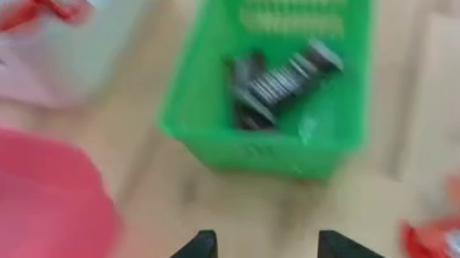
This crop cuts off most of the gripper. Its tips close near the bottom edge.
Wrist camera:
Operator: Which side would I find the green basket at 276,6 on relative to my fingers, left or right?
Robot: right
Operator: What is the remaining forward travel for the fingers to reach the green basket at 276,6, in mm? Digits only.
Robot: 237
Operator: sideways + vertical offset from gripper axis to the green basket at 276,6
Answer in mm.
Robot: right 23 / up 71
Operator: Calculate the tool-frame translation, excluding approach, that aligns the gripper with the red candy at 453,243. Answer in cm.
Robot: right 10.8 / down 5.3
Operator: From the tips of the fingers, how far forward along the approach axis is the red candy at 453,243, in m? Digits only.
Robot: 0.096
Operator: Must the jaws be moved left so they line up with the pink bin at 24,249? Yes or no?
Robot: yes
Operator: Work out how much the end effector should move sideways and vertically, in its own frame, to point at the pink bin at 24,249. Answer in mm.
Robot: left 147 / down 81
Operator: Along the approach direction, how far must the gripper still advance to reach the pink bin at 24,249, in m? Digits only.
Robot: 0.137
